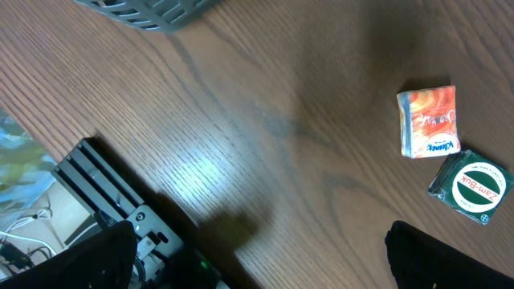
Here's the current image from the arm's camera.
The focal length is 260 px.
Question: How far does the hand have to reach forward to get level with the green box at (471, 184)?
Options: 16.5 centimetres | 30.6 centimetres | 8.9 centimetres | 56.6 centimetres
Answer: 16.5 centimetres

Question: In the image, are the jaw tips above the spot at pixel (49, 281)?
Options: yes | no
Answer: yes

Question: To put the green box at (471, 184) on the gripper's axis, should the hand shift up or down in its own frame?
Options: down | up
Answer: down

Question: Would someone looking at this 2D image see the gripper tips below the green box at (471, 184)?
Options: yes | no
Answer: yes

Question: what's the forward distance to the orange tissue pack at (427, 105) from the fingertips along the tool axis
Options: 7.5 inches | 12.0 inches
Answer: 7.5 inches

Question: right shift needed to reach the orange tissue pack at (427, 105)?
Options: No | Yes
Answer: Yes

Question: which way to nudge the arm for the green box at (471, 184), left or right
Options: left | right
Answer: right

